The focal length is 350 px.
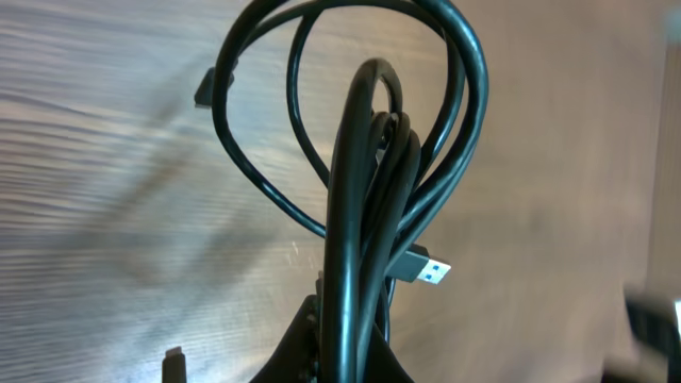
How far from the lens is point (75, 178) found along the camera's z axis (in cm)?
19.3

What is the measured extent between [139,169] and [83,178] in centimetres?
2.9

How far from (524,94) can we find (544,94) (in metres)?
0.05

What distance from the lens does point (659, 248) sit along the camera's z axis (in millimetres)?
769

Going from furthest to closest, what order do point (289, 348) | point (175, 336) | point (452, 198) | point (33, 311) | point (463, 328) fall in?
point (463, 328) → point (452, 198) → point (175, 336) → point (33, 311) → point (289, 348)

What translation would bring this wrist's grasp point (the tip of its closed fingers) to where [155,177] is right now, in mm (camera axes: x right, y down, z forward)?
(-116, -43, 121)

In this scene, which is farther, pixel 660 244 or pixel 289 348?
pixel 660 244

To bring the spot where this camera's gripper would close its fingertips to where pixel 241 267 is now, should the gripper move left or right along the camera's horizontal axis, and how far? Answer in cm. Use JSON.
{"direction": "left", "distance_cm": 7.2}

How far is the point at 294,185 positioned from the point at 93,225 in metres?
0.13

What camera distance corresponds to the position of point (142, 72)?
0.21 metres

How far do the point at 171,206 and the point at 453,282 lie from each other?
0.30 meters

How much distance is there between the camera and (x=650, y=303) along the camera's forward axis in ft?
0.73

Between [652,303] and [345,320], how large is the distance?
0.850ft

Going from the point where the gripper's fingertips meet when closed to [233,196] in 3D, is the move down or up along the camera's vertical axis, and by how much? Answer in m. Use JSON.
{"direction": "up", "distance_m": 0.031}

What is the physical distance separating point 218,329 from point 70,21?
20.8 cm

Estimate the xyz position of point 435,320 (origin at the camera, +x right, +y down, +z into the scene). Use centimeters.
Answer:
(10.2, 14.0, 37.4)

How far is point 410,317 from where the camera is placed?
35.1 centimetres

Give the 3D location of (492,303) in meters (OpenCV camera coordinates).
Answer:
(0.189, 0.140, 0.433)

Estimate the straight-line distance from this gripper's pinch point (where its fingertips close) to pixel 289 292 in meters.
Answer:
0.19

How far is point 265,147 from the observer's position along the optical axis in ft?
0.84

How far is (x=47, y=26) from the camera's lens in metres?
0.18

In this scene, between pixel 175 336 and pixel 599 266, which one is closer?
pixel 175 336

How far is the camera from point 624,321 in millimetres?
708

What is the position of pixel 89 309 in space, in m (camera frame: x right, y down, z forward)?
(-0.147, 0.069, 0.200)

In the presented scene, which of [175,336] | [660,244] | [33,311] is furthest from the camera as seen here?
[660,244]

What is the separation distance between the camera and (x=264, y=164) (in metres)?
0.26

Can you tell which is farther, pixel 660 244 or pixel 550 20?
pixel 660 244
